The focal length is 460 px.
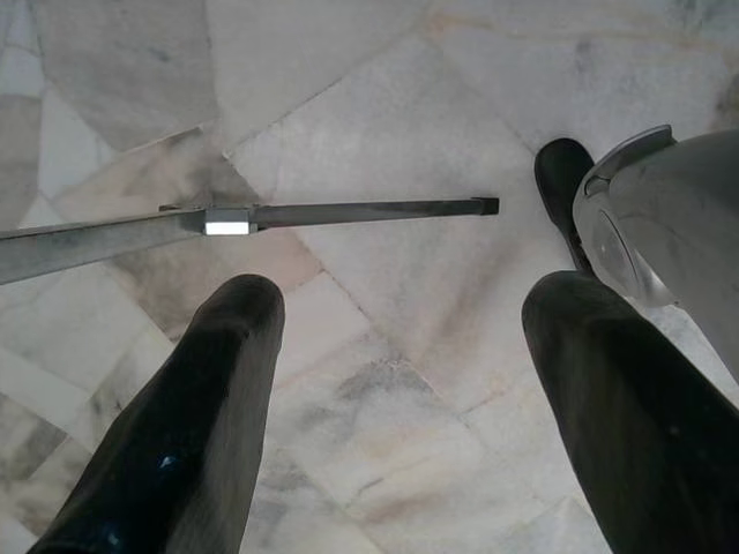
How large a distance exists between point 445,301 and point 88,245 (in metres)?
0.472

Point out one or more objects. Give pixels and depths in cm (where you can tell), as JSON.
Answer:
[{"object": "thin metal bar", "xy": [345, 212]}, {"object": "marble floor", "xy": [381, 104], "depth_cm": 60.5}]

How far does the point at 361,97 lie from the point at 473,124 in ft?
0.498

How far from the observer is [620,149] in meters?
0.280

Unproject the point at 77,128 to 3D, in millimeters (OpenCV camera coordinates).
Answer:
(-469, -239, 730)

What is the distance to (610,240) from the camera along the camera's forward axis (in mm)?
307

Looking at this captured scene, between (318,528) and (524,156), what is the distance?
0.674m

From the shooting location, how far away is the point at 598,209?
294 mm

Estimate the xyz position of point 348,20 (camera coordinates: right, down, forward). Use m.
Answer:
(-0.028, -0.336, 0.594)

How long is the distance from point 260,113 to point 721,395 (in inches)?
26.16

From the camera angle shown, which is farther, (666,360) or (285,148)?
(285,148)

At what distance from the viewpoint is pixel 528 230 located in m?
0.595

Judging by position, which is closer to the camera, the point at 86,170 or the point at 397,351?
the point at 397,351

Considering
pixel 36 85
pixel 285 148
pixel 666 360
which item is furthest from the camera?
pixel 36 85

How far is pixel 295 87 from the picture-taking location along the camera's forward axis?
2.055ft

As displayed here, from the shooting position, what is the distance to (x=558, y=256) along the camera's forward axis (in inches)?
23.33

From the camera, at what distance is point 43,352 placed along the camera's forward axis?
2.842 feet

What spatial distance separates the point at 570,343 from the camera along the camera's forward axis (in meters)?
0.082
